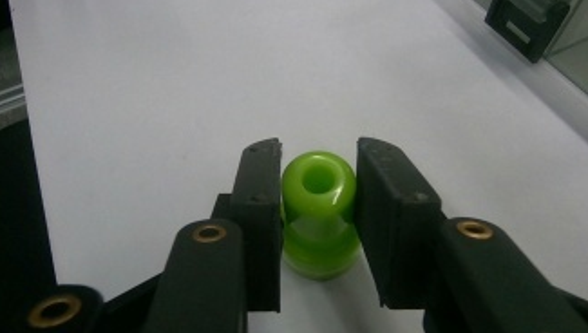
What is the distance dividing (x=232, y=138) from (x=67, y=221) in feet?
0.208

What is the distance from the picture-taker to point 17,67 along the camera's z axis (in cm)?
114.6

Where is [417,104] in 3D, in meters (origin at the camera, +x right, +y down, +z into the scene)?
(0.046, -0.023, 0.147)

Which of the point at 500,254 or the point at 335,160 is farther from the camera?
the point at 335,160

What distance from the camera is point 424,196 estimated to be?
0.244 feet

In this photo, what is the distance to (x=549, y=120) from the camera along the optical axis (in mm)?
140

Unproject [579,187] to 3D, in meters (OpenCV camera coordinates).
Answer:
(0.091, 0.007, 0.126)

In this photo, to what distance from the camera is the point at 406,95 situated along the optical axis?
150 mm

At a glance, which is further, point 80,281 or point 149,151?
point 149,151

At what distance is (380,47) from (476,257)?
12.0 cm

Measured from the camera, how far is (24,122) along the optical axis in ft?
0.977

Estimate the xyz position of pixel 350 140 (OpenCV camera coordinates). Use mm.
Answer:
(20, -9, 141)

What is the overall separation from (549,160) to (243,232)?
112 millimetres

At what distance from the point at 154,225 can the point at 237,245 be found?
0.240 ft

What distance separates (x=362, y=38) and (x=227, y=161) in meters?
0.079

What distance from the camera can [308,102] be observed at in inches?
5.97

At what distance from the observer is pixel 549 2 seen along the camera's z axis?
131mm

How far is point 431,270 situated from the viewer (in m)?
0.075

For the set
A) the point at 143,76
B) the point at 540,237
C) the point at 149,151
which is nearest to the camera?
the point at 540,237

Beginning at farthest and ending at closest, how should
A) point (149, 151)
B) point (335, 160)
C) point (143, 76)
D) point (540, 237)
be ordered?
point (143, 76)
point (149, 151)
point (540, 237)
point (335, 160)

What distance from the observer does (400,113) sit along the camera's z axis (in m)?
0.146

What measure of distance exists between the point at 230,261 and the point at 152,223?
0.077 meters

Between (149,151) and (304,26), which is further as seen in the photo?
(304,26)
